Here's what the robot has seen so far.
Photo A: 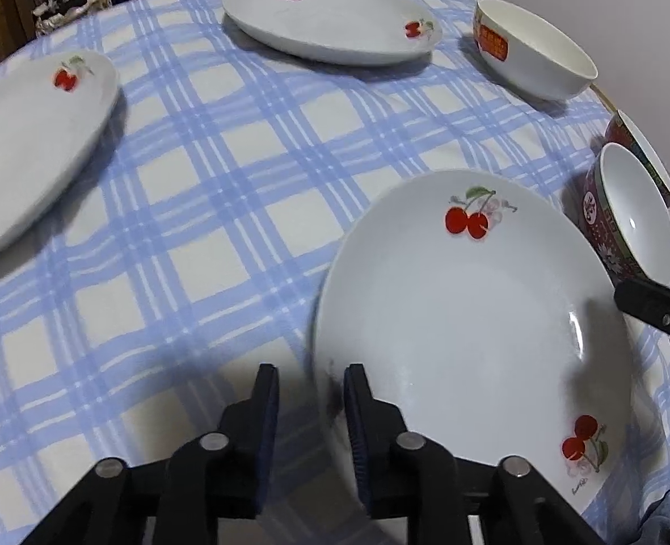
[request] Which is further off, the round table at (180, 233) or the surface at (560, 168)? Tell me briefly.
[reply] That's the surface at (560, 168).
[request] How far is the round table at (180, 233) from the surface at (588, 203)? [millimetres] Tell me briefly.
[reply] 252 millimeters
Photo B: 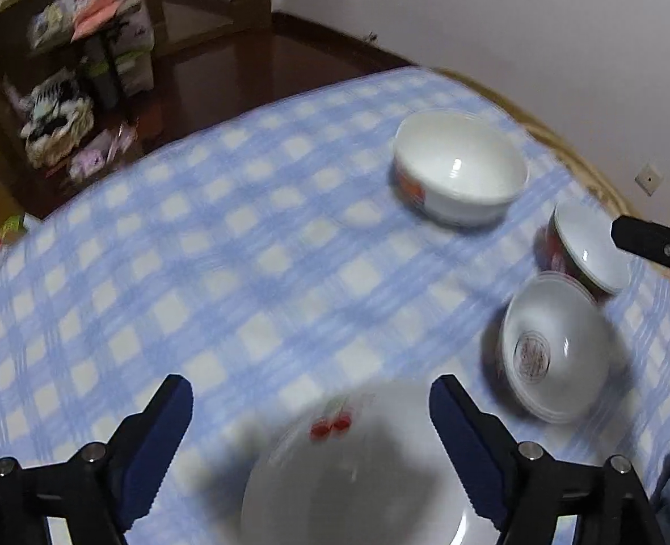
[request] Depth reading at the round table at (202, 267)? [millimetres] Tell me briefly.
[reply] Maybe 284 millimeters.
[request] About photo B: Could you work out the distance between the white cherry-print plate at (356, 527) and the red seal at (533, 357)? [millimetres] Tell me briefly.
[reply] Straight line: 198 millimeters.
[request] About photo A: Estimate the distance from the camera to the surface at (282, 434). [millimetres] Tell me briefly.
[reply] 125 millimeters from the camera.
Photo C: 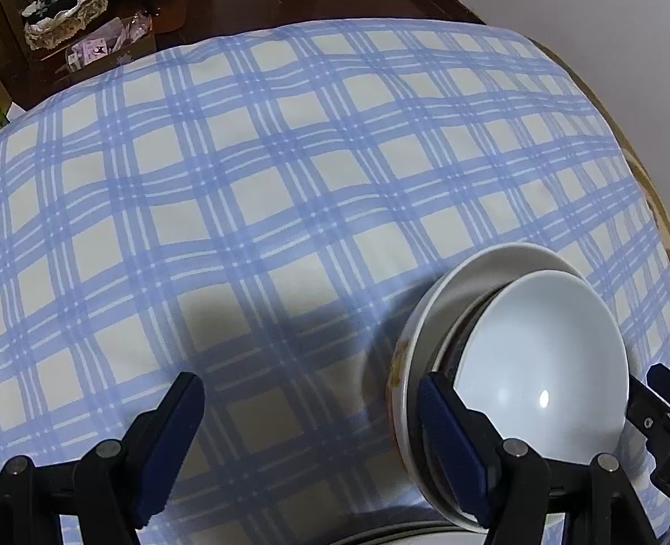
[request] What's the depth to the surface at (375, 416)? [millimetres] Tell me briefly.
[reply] Roughly 165 millimeters.
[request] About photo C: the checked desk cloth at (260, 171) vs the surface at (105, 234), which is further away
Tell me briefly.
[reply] That's the checked desk cloth at (260, 171).
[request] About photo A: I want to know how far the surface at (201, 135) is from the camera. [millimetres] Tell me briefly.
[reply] About 172 millimeters from the camera.
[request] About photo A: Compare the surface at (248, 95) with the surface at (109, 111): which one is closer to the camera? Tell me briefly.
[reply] Closer: the surface at (109, 111)
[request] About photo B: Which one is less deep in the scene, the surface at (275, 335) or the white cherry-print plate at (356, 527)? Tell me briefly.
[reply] That would be the white cherry-print plate at (356, 527).
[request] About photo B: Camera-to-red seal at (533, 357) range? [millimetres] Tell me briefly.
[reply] Around 262 millimeters.
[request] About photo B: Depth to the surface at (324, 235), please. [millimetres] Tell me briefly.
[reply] Roughly 313 millimeters from the viewpoint.
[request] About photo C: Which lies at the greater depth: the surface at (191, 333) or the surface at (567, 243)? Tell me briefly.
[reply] the surface at (567, 243)
